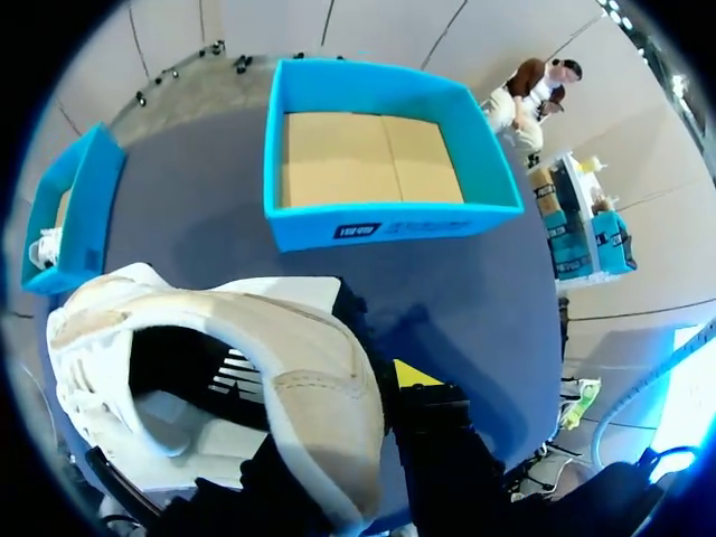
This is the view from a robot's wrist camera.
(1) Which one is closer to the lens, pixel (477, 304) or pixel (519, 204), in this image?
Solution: pixel (519, 204)
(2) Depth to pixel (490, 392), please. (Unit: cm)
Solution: roughly 41.3 cm
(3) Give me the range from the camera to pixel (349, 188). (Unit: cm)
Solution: roughly 38.2 cm
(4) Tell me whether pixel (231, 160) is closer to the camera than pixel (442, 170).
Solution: yes
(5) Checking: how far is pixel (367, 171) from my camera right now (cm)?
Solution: roughly 39.6 cm
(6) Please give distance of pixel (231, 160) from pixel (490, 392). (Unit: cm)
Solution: roughly 68.6 cm
